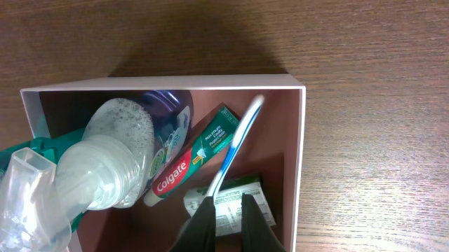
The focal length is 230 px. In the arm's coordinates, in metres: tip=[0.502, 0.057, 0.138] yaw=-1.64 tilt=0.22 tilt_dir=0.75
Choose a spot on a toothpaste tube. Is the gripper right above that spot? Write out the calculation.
Toothpaste tube: pixel (212, 141)
Going straight down, the gripper lands at: (246, 123)
Error right in the picture ≈ -0.032 m
Error up in the picture ≈ -0.018 m
Picture right, in the arm's axes = (cos(yaw), sin(yaw)) = (cos(-1.64), sin(-1.64)) = (-0.069, -0.998)
Picture up, in the arm's axes = (-sin(yaw), cos(yaw)) = (0.998, -0.069)
Move = error right * picture right + error up * picture up = -0.032 * (-0.069, -0.998) + (-0.018) * (0.998, -0.069) = (-0.016, 0.033) m
Target = tip + move = (0.502, 0.057) + (-0.016, 0.033) = (0.486, 0.090) m
Length of the move = sqrt((-0.016)^2 + 0.033^2) = 0.037 m
Lined up (within 0.02 m)? 0.037 >= 0.02, so no
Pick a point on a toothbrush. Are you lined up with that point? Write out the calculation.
Toothbrush: pixel (251, 113)
Going straight down, the gripper lands at: (246, 123)
Error right in the picture ≈ 0.005 m
Error up in the picture ≈ 0.009 m
Picture right, in the arm's axes = (cos(yaw), sin(yaw)) = (cos(-1.64), sin(-1.64)) = (-0.069, -0.998)
Picture up, in the arm's axes = (-sin(yaw), cos(yaw)) = (0.998, -0.069)
Move = error right * picture right + error up * picture up = 0.005 * (-0.069, -0.998) + 0.009 * (0.998, -0.069) = (0.009, -0.006) m
Target = tip + move = (0.502, 0.057) + (0.009, -0.006) = (0.511, 0.051) m
Length of the move = sqrt(0.009^2 + (-0.006)^2) = 0.011 m
Lined up (within 0.02 m)? 0.011 < 0.02, so yes
